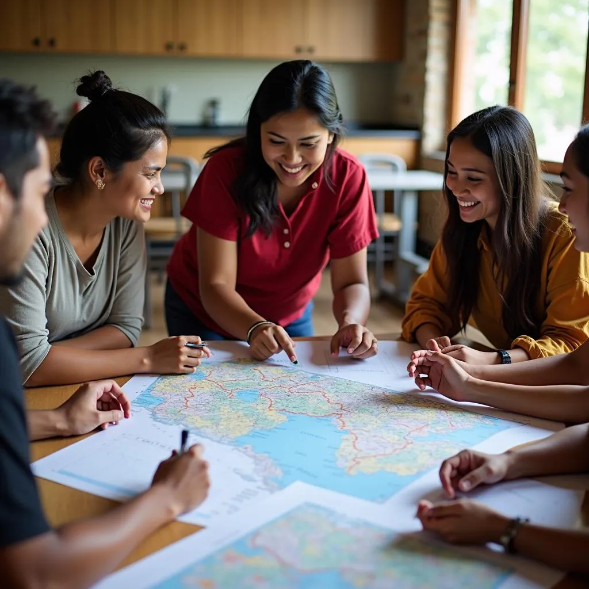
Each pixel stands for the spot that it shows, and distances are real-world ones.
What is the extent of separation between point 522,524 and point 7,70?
592cm

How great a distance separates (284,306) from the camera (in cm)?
214

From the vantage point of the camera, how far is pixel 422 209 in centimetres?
602

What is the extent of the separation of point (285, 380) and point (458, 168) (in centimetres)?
65

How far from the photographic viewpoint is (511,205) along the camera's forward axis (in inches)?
67.8

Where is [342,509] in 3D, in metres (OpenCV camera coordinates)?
(0.07, 0.30, 1.03)

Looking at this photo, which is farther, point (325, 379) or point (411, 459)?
point (325, 379)

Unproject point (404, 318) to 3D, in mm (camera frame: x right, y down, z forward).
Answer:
(287, 62, 1930)

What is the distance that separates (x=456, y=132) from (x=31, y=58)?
500cm

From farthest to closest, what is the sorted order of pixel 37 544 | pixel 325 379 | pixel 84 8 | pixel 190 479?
pixel 84 8, pixel 325 379, pixel 190 479, pixel 37 544

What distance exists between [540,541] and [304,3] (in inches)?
223

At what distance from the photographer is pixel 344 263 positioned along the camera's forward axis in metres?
2.06

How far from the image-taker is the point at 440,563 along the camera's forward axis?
3.02ft

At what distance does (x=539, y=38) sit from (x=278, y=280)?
3.44 m

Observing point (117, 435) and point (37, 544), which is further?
point (117, 435)

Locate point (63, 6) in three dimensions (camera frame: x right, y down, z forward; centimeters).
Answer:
(-173, -217, 555)

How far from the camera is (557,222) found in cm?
173

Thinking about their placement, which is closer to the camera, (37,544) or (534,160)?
(37,544)

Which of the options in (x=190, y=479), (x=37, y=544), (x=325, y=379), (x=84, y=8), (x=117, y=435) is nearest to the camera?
(x=37, y=544)

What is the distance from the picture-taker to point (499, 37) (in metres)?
5.31

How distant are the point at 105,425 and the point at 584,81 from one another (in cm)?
349

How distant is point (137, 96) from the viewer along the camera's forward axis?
5.68 ft

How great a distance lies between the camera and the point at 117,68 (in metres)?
6.04
